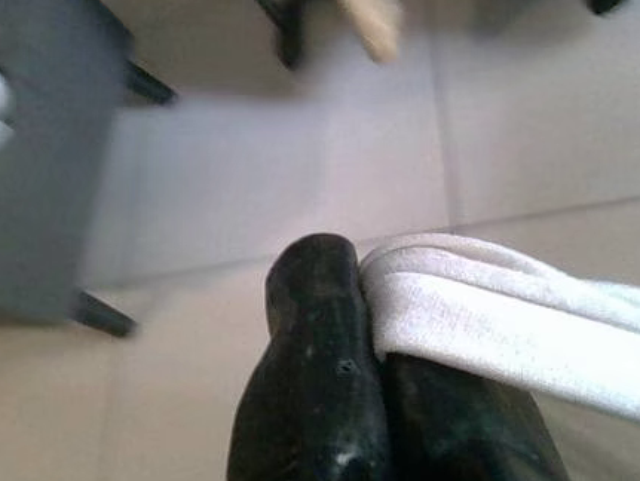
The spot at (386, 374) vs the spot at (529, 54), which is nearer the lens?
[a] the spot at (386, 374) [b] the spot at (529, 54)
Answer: a
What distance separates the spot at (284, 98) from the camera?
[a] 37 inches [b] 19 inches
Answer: a
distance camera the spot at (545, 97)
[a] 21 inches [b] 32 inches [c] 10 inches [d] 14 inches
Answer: b
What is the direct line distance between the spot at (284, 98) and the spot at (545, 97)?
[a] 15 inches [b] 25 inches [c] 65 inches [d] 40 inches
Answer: a
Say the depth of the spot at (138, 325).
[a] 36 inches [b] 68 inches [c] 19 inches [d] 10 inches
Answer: a
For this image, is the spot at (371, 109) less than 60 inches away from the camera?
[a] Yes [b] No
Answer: a
